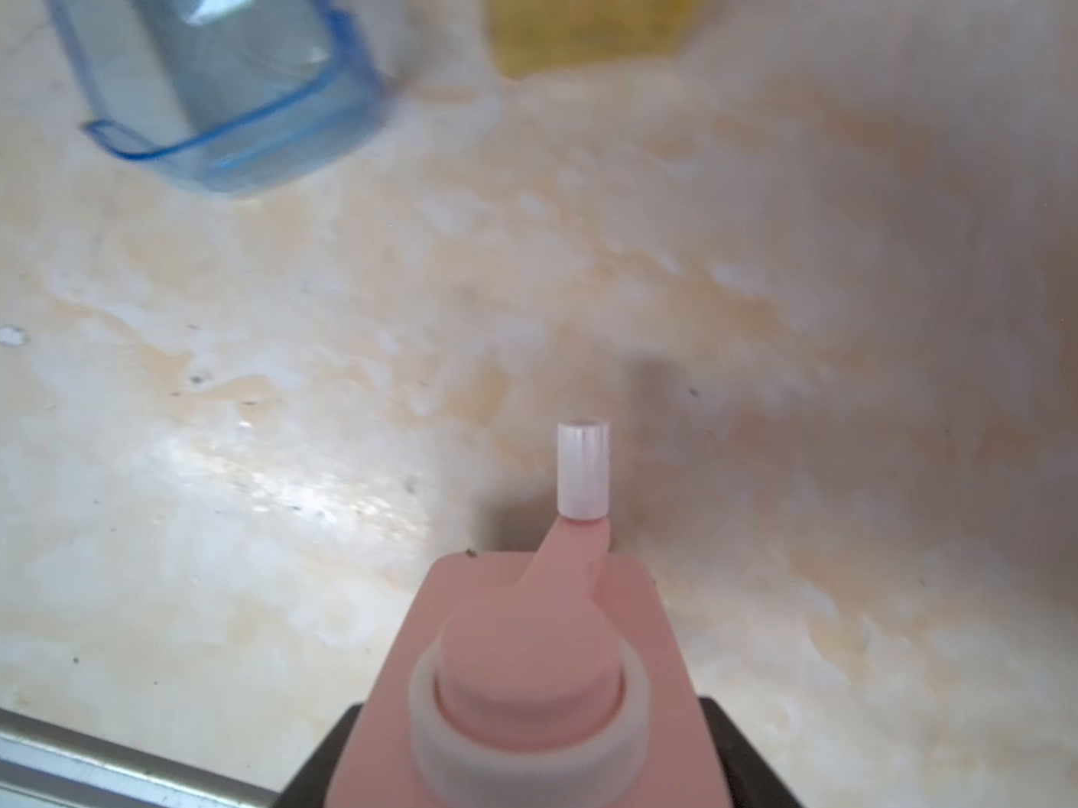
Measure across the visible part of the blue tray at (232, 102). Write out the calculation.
Actual size ≈ 7.7 cm
Opposite edges: (85, 97), (388, 97)
Size in the image = 388 - 85 = 303 px
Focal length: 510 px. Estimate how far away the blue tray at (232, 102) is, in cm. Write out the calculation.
Distance from the camera = focal length · actual size / size in the image = 510 · 7.7 / 303 = 13.0 cm
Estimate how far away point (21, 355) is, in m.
0.141
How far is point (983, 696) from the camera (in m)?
0.170
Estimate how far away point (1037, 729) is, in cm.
17.4
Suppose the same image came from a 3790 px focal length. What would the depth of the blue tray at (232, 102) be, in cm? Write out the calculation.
Distance from the camera = focal length · actual size / size in the image = 3790 · 7.7 / 303 = 96.3 cm
